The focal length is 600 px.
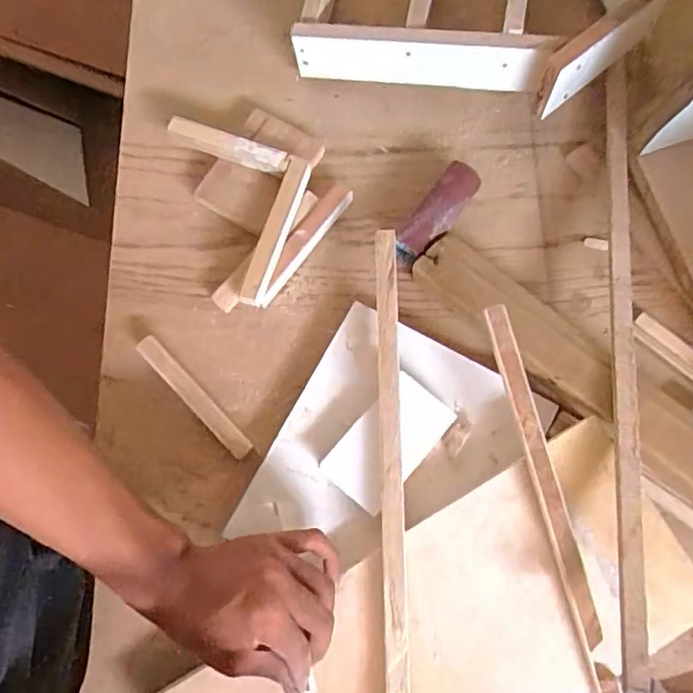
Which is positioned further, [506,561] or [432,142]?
[432,142]

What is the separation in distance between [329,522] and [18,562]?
22.8cm

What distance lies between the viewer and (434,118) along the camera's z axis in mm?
636

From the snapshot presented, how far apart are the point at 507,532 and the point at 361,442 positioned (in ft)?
0.461

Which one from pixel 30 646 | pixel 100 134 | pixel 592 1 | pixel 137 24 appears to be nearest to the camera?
pixel 30 646

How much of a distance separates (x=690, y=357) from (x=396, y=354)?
0.938 feet

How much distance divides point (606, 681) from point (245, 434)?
35.3cm

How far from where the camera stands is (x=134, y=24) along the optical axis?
2.232 feet

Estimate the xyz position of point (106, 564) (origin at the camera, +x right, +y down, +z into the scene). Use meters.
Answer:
(-0.161, 0.146, 0.402)

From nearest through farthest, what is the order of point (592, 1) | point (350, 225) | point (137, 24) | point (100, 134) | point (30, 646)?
point (30, 646) → point (350, 225) → point (137, 24) → point (592, 1) → point (100, 134)

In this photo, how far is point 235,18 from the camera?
691 millimetres

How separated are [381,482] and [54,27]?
4.409 feet

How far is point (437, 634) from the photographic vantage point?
47.5 centimetres

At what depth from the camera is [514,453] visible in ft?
1.692

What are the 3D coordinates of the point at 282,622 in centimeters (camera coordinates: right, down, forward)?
(-4.4, 19.2, 41.4)

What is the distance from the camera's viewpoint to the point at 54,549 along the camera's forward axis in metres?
0.401

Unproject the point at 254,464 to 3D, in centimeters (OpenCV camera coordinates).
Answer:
(-8.1, 10.4, 52.7)

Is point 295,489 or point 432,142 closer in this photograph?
point 295,489

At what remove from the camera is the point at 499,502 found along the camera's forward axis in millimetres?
483

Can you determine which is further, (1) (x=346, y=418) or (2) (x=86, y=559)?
(1) (x=346, y=418)

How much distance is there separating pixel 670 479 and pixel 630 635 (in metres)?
0.140

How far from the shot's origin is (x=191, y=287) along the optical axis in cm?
58.2

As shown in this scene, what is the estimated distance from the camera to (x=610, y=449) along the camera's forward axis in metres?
0.485
